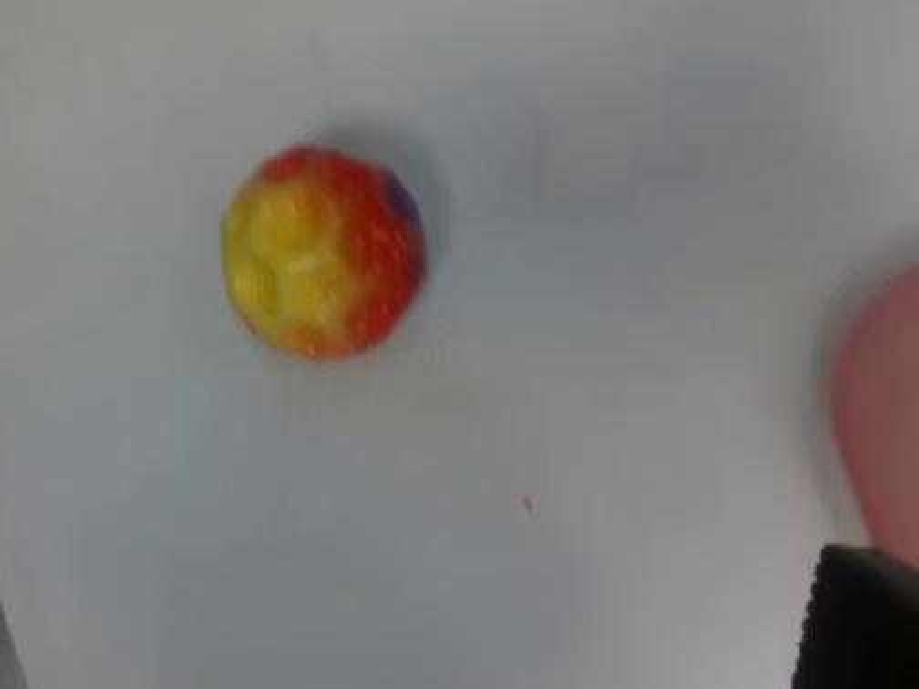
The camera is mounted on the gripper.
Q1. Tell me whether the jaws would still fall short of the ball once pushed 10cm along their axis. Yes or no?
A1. yes

